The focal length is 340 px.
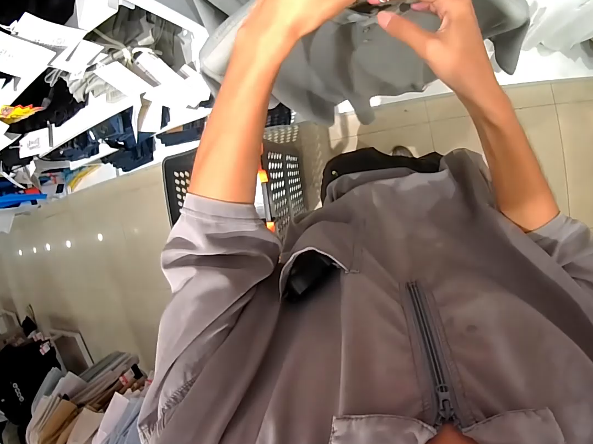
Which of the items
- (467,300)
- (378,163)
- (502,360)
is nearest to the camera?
(502,360)

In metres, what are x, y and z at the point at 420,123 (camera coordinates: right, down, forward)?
(0.510, -0.412, 1.312)

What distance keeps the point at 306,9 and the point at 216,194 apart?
0.566 ft

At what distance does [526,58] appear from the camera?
1.042m

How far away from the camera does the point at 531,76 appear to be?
3.429 feet

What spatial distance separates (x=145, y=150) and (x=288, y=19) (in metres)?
1.528

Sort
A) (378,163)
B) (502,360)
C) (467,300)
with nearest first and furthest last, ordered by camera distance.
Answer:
1. (502,360)
2. (467,300)
3. (378,163)

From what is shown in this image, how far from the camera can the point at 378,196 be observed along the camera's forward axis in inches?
16.18

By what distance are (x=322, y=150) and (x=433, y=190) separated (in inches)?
43.47

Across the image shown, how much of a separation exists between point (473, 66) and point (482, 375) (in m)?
0.228

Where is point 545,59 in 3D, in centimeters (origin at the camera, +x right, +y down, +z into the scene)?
(100.8, -67.5, 99.9)

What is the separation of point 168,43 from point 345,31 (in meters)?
0.460

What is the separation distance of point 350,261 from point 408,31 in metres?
0.223

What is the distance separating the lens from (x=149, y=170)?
1823 mm

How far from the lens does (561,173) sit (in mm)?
1153

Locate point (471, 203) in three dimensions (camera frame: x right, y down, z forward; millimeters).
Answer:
(218, -21, 386)

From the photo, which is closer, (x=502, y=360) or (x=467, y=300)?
(x=502, y=360)

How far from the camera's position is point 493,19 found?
0.324 meters

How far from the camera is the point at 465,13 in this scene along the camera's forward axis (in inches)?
8.06

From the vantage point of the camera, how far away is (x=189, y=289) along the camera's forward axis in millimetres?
297

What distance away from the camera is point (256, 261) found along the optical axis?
13.75 inches
